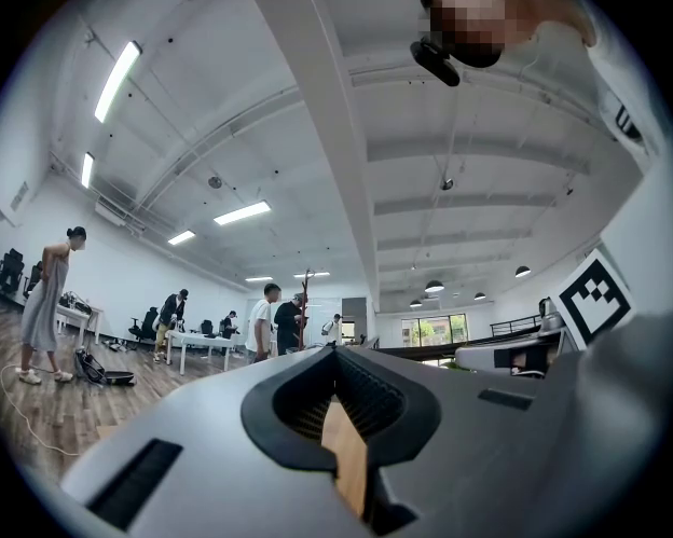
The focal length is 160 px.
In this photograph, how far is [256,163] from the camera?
2.459 meters

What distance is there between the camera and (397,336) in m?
5.962

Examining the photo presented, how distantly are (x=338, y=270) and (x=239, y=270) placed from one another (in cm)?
419.4

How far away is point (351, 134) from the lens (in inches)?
33.01

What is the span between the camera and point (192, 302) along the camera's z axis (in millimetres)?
4698

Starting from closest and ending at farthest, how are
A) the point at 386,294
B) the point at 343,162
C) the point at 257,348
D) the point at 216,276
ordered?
the point at 343,162, the point at 257,348, the point at 216,276, the point at 386,294

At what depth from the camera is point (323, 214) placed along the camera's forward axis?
3857mm

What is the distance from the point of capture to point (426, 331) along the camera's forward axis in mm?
5822

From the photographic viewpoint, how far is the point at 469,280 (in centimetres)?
622.2

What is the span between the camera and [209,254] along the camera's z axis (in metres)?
5.130

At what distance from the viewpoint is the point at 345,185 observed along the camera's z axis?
4.035ft

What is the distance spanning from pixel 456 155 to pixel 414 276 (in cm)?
506.6

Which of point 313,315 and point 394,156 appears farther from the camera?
point 313,315

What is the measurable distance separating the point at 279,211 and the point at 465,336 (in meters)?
8.077

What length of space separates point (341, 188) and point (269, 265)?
6103mm

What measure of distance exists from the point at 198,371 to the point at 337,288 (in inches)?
200.40

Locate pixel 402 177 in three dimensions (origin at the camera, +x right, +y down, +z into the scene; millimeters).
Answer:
(1317, -1819, 2863)

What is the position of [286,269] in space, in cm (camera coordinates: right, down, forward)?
(-218.5, -0.1, 690.8)

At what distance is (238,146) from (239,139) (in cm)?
13.3

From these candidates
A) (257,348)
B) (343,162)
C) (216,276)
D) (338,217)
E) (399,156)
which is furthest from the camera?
(216,276)

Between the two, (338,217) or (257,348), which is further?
(338,217)

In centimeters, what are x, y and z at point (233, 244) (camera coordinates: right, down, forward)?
(-349.5, -85.0, 495.5)

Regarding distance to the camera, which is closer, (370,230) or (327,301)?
(370,230)
